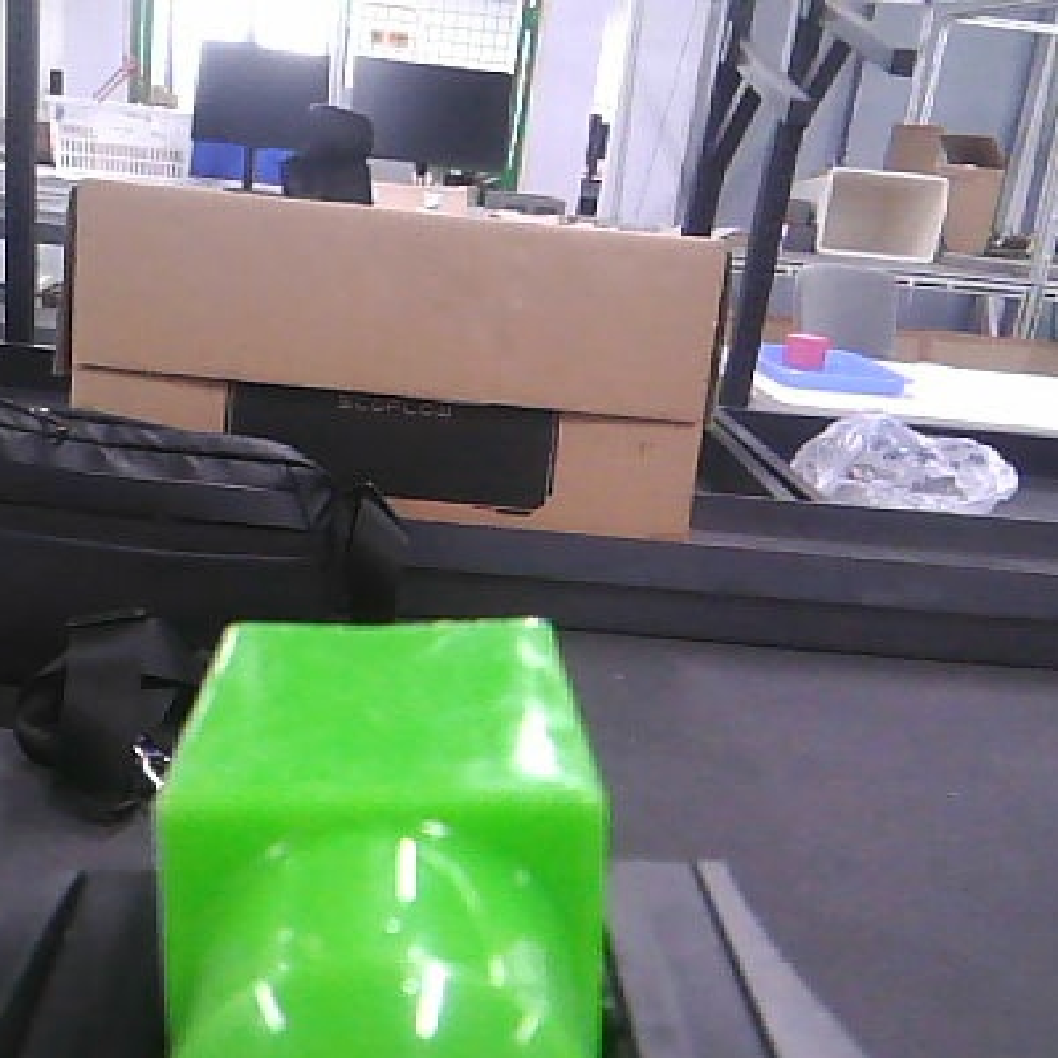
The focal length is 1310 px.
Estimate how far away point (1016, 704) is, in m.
0.906
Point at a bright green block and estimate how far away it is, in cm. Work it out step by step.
Location: (385, 807)
Endpoints: (165, 946), (600, 946)
Span in the image = 600 - 165 = 435 px
Actual span ~ 2.9 cm
Depth = focal length * actual span / span in the image = 1310 * 2.9 / 435 = 8.7 cm
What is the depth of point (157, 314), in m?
0.897
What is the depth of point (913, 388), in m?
2.244
